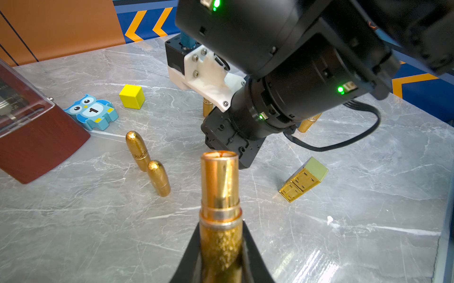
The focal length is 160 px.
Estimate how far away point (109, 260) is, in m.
0.176
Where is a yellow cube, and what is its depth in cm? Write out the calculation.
Location: (131, 94)
Edge pixels: (130, 107), (133, 85)
Span in pixels = √((133 - 130)² + (107 - 85)²) = 22 px
Actual span ≈ 3.9 cm
Depth = focal length × actual span / span in pixels = 160 × 3.9 / 22 = 28.4 cm
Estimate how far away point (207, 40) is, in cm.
9.1
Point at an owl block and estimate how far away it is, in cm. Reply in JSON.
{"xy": [92, 111], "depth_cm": 26.7}
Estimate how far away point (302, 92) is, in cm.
10.9
